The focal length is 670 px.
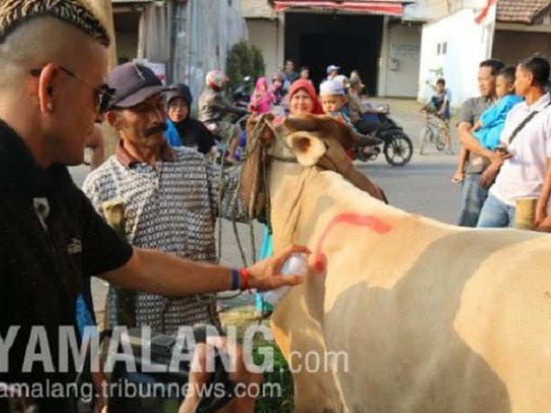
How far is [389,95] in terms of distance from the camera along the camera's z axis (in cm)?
2827

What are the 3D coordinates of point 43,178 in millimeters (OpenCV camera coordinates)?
(-521, -64, 1498)

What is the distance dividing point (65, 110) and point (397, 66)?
27768 millimetres

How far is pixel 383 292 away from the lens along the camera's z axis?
2.37 m

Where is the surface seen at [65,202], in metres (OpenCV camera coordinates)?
(-0.55, -0.01, 1.73)

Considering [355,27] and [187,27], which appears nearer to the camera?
[187,27]

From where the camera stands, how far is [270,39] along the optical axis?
28126 millimetres

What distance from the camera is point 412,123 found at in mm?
20293

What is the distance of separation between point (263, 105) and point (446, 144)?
6.05m

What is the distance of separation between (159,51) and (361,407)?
1211cm

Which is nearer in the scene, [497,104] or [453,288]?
[453,288]

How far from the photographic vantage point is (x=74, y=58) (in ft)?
4.88

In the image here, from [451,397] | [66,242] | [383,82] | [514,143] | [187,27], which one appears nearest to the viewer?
[66,242]

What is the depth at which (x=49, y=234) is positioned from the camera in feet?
5.06

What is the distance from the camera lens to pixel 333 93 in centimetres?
600

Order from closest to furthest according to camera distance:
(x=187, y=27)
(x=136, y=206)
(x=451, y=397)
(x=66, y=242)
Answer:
(x=66, y=242) → (x=451, y=397) → (x=136, y=206) → (x=187, y=27)

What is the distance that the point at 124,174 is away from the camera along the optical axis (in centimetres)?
290

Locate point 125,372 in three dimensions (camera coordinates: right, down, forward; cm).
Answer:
(-35, 39, 156)

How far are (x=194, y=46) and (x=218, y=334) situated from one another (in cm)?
1422

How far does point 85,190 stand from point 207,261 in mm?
625

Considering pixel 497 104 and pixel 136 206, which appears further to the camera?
pixel 497 104

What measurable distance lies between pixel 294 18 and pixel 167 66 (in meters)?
17.4

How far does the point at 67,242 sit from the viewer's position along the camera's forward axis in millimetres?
1665
